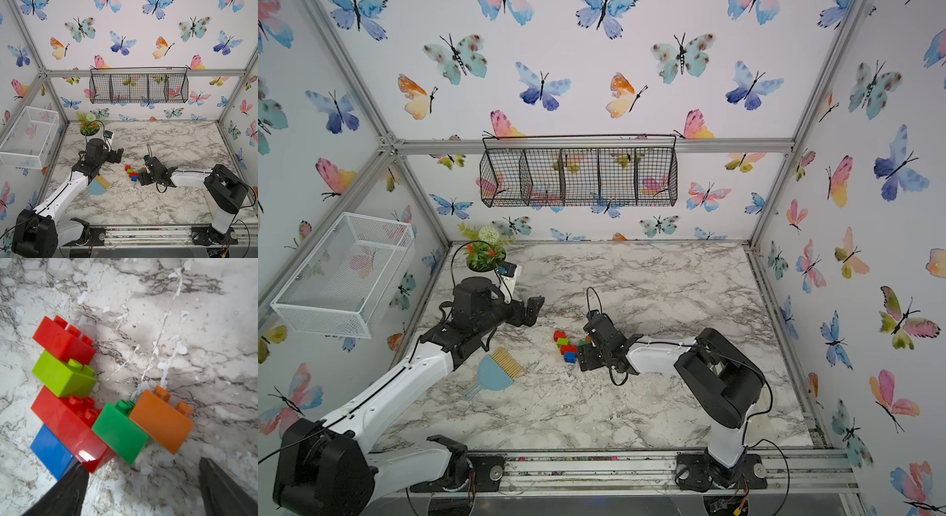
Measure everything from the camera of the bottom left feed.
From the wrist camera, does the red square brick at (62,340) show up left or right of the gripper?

left

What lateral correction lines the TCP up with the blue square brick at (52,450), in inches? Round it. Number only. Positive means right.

-2

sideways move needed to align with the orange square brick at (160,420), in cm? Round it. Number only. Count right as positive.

1

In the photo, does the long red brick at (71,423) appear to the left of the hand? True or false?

True

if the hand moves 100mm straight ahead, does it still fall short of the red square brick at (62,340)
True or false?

False

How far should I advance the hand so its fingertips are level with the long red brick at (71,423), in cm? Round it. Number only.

1

